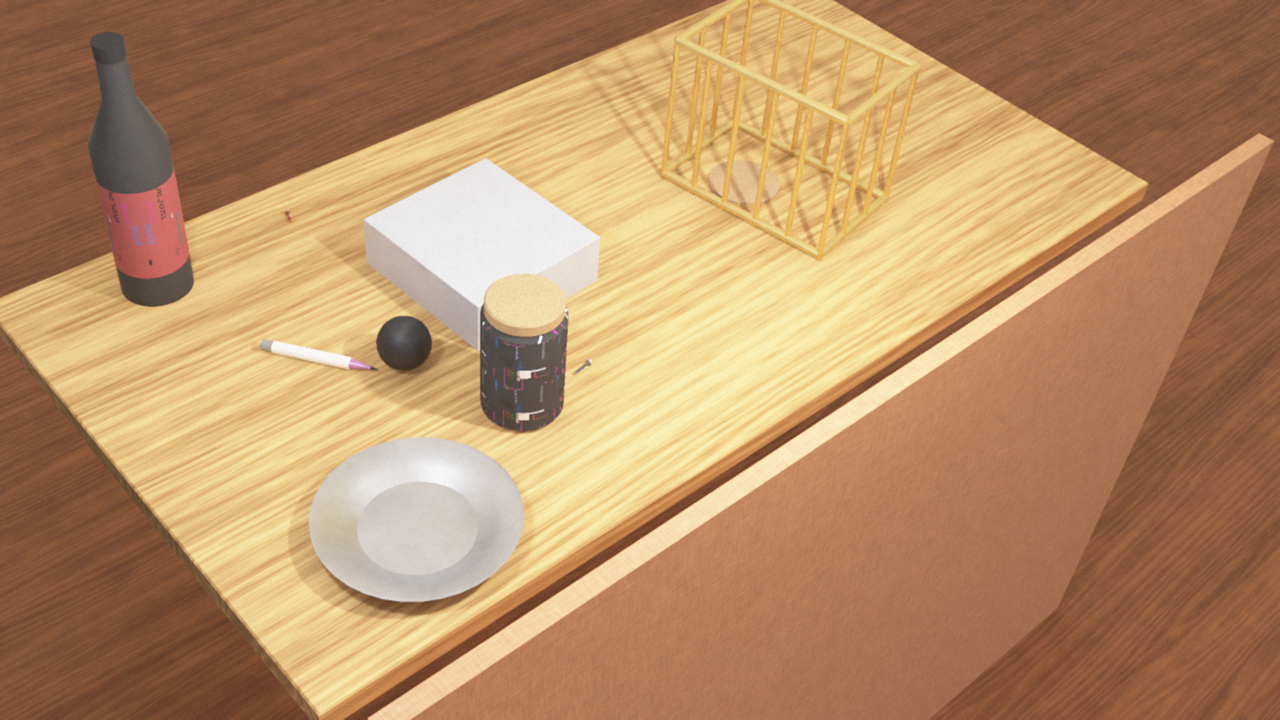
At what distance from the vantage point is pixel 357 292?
1.55 meters

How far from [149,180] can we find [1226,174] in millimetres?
1174

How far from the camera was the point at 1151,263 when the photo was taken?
1621 millimetres

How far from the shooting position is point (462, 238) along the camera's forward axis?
5.040 feet

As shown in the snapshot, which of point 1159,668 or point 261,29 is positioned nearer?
point 1159,668

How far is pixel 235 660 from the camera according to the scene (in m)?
2.12

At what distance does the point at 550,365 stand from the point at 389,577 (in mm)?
253

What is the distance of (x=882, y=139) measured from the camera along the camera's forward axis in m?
1.63

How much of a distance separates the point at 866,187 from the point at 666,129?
25.9 centimetres

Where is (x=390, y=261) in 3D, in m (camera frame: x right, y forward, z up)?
(-0.271, 1.549, 0.107)

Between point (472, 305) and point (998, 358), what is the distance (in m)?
0.54

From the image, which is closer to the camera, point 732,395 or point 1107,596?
point 732,395

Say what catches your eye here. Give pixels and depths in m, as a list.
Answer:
- ball (404, 343): 1.435 m
- jar (523, 351): 1.341 m

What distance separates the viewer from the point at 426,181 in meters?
1.71

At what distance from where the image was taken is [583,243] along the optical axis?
154.6 centimetres

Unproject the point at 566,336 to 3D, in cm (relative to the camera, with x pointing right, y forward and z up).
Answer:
(-7.1, 137.3, 2.3)

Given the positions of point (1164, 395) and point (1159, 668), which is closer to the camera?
point (1159, 668)

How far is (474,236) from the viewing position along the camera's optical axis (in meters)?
1.54
